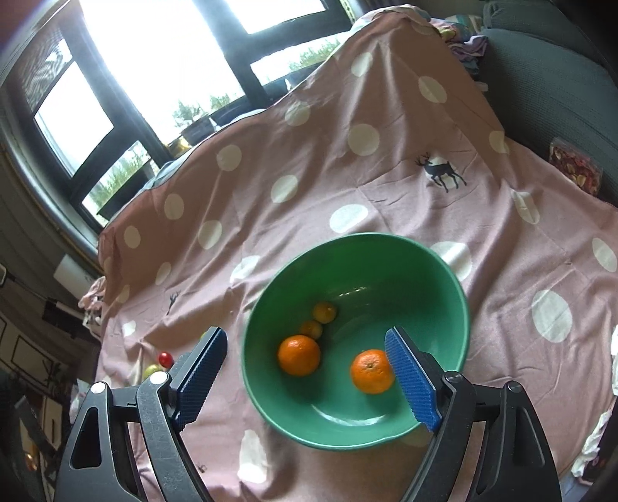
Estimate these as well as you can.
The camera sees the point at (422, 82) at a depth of 32.6 centimeters.
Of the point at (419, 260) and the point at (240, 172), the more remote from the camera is the point at (240, 172).
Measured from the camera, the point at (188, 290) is 42.6 centimeters away.
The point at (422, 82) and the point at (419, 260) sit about 39.5 centimeters from each other.
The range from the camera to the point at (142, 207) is 54.7 centimeters.
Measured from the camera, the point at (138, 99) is 75.0 centimeters away.
